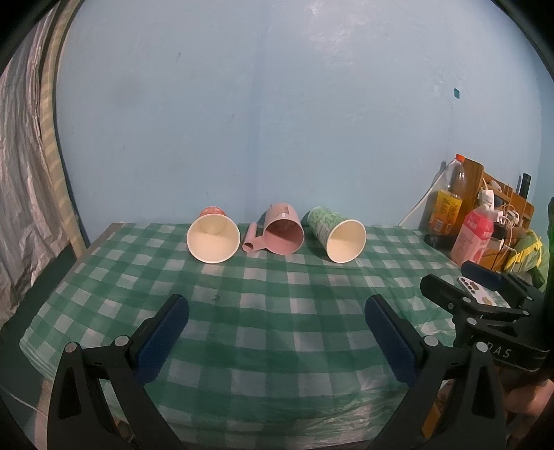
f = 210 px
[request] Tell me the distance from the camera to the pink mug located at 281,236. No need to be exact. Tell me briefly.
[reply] The depth is 0.42m.
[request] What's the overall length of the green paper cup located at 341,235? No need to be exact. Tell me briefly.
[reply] Looks like 0.12m.
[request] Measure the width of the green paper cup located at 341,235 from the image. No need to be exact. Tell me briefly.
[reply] 0.08m, roughly.
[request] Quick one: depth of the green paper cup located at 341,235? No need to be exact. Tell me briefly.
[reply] About 0.43m.
